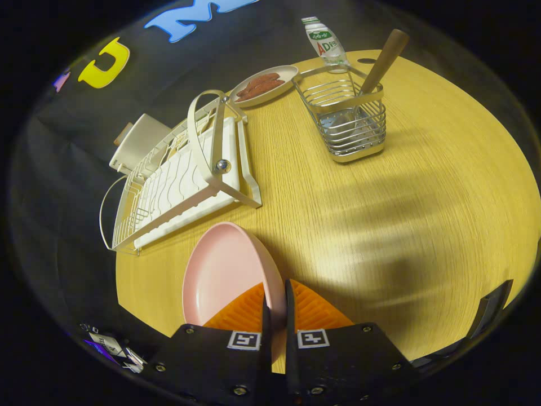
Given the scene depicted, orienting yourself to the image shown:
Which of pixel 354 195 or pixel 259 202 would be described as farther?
pixel 259 202

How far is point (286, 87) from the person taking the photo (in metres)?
0.321

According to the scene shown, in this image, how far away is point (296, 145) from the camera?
252mm

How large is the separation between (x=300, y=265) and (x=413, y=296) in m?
0.118

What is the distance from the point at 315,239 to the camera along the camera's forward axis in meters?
0.176

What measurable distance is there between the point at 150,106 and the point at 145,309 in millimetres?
779

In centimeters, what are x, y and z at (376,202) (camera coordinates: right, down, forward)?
(10.3, -0.1, 16.0)

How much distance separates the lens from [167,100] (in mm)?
515

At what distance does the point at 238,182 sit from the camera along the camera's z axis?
0.798ft

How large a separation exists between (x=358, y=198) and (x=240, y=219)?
14.9 cm

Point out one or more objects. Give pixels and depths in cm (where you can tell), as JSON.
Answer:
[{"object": "pink plate", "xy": [221, 270]}, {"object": "wire basket", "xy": [351, 121]}, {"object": "small bottle", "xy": [328, 42]}, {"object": "small dish", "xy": [264, 84], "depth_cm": 36.6}, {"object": "spoon", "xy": [384, 59]}, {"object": "white dish rack", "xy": [178, 180], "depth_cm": 36.8}]

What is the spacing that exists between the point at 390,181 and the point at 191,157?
387 millimetres

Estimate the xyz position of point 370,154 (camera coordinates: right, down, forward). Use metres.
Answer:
(0.111, -0.064, 0.179)

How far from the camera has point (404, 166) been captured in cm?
15.8

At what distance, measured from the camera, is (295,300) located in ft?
0.325

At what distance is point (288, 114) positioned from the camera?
0.301m

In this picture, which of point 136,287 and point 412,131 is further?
point 136,287

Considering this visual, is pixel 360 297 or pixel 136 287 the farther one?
pixel 136 287
